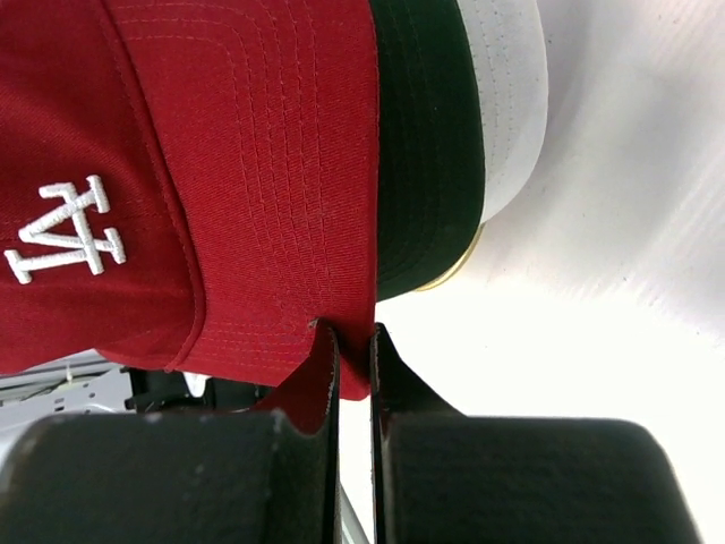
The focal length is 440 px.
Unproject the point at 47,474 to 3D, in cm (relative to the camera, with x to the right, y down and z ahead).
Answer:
(-2.3, 1.4, 3.1)

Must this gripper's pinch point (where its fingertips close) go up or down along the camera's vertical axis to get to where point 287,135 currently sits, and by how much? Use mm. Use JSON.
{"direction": "up", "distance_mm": 58}

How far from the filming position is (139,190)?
153 mm

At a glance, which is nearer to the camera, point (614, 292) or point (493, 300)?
point (614, 292)

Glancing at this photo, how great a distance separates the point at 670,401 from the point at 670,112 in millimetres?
118

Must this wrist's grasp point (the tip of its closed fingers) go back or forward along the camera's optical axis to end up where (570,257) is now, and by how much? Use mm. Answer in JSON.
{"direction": "forward", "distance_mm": 64}

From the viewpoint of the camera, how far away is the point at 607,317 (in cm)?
20.0

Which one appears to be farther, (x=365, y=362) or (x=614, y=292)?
(x=614, y=292)

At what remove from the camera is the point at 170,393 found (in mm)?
471

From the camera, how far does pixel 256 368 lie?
0.546 feet

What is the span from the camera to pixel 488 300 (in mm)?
256

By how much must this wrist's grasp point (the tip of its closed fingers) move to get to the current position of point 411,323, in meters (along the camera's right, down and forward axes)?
(0.034, 0.017, 0.164)

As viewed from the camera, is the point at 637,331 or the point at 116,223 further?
the point at 637,331

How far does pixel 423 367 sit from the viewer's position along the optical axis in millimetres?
305

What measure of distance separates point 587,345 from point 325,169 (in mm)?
156

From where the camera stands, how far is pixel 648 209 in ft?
0.603

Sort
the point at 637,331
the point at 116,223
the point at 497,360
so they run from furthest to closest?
the point at 497,360
the point at 637,331
the point at 116,223

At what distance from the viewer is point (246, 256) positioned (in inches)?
5.96

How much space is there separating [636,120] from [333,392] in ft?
0.594

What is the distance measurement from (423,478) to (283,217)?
11.6 cm

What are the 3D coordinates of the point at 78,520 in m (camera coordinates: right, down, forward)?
(-0.019, 0.017, 0.030)

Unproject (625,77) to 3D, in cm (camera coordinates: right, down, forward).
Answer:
(11.3, -8.6, 18.9)

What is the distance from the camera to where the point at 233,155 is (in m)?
0.139

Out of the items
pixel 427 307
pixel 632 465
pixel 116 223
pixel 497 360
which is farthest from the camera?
pixel 427 307

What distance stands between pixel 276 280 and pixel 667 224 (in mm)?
158

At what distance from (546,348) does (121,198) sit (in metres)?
0.203

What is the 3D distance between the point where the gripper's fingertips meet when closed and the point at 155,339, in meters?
0.083
